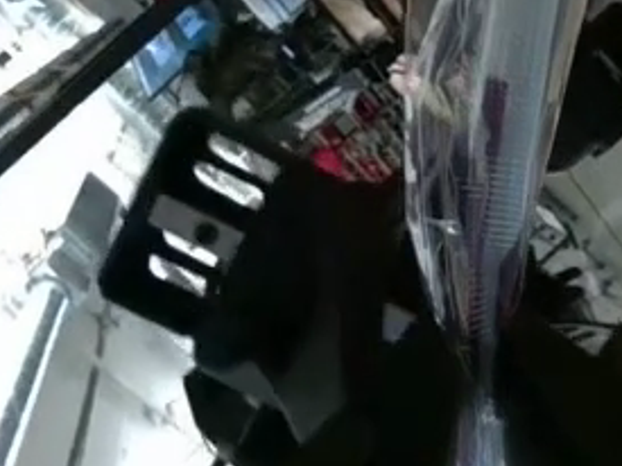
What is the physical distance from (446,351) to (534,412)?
1.2 centimetres

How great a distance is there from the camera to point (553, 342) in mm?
84

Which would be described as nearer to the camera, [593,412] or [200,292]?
[593,412]

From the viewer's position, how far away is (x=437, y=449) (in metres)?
0.06

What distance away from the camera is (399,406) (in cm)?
7.1

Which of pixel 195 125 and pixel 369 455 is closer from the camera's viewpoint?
pixel 369 455

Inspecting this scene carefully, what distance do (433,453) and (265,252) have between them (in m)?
0.12

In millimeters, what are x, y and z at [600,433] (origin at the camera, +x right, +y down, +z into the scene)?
(26, 18, 64)

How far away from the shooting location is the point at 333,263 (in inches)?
7.01

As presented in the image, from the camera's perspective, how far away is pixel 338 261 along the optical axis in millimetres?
179

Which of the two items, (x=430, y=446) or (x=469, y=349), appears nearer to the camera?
(x=430, y=446)

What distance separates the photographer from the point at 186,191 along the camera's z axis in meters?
0.20

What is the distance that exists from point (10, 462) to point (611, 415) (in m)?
3.21

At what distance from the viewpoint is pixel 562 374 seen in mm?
76

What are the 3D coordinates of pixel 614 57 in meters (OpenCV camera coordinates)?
(0.198, -0.115, 0.452)

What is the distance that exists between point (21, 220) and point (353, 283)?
406.5 centimetres

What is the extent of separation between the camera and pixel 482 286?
92 mm

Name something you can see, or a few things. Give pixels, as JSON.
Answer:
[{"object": "wrapped toothbrush", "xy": [473, 136]}]
